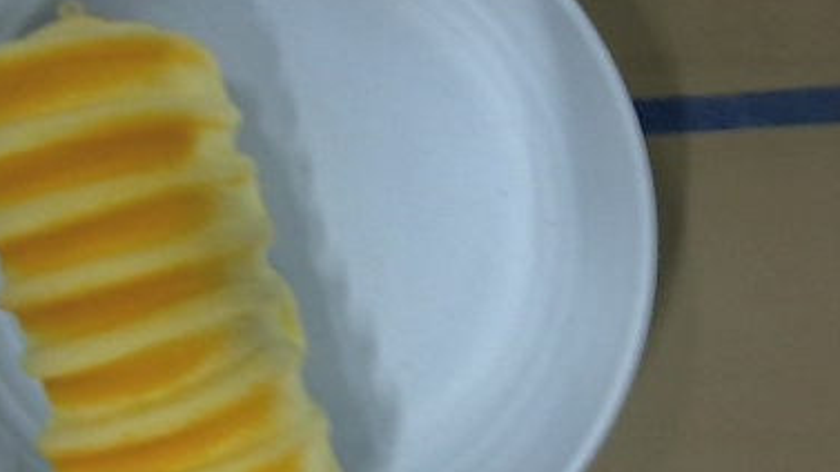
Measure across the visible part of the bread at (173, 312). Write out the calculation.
Real span ≈ 5.8 cm
Opposite edges: (28, 353), (281, 282)
Span in the image = sqrt((281 - 28)^2 + (353 - 282)^2) = 263 px
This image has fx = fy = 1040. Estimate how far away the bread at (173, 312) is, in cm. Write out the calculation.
Distance = focal length * real span / span in the image = 1040 * 5.8 / 263 = 22.9 cm
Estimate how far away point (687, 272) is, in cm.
27.6
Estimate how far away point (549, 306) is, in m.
0.273
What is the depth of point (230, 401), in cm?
23.5
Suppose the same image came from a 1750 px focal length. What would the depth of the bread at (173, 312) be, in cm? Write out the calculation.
Distance = focal length * real span / span in the image = 1750 * 5.8 / 263 = 38.6 cm
